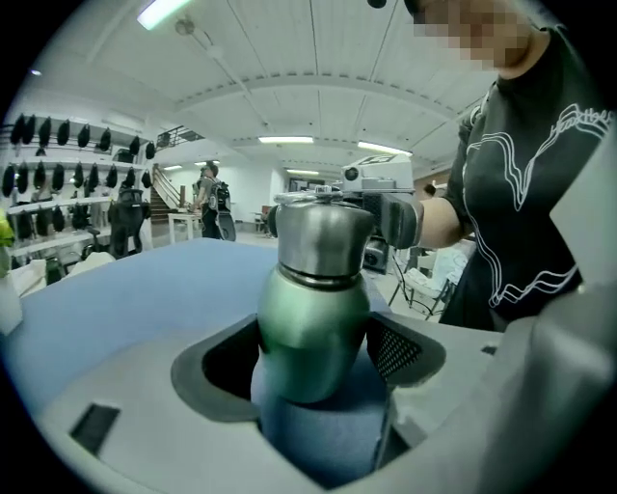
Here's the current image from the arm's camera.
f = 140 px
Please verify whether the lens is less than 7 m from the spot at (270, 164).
yes
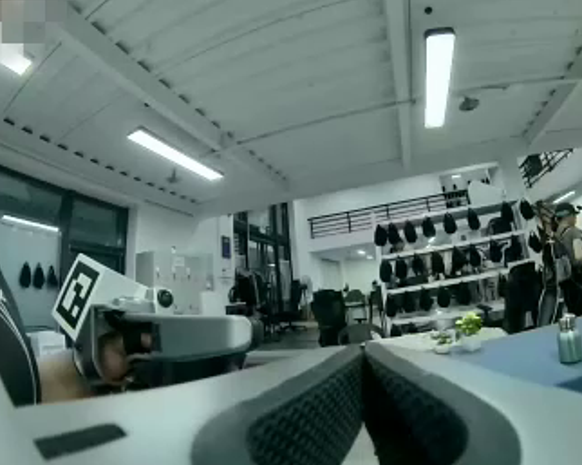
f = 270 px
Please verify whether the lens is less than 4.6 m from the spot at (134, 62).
yes
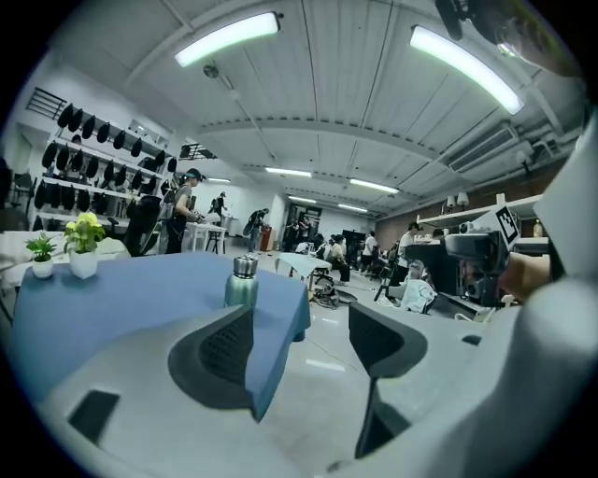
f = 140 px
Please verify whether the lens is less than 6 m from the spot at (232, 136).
yes
